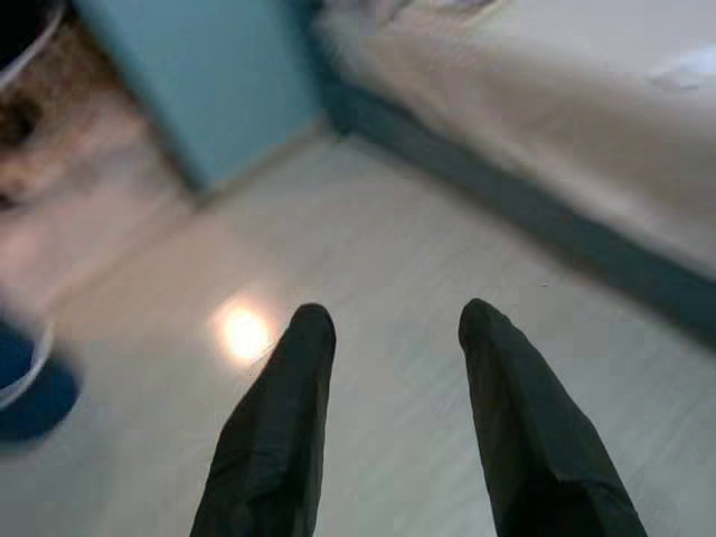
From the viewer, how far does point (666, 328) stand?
837 mm

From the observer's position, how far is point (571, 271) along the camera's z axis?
3.052 feet

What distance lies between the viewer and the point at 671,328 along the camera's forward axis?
0.835 m

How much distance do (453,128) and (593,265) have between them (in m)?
0.387

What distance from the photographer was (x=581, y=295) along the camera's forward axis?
0.894 m

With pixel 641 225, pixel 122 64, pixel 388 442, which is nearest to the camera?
pixel 641 225

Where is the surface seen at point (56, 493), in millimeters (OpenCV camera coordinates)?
(-600, 444, 888)

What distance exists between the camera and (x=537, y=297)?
907 millimetres

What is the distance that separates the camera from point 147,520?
821 mm

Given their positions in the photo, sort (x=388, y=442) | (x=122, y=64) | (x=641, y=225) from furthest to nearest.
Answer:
1. (x=122, y=64)
2. (x=388, y=442)
3. (x=641, y=225)

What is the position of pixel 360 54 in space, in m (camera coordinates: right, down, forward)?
(-0.004, -0.471, 1.002)

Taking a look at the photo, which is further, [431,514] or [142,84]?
[142,84]

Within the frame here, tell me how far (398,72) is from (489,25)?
0.697ft

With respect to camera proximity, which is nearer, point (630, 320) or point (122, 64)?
point (630, 320)

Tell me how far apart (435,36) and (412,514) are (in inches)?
32.75

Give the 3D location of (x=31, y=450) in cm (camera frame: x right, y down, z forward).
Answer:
(-70.3, 38.9, 96.3)

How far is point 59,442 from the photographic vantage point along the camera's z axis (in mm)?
961

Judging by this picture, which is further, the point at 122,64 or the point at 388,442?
the point at 122,64

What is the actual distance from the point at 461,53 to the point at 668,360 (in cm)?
65.8

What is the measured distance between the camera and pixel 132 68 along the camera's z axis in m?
1.014

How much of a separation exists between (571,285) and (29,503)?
3.760 ft

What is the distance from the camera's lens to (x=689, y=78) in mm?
577

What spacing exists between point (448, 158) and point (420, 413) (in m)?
0.543
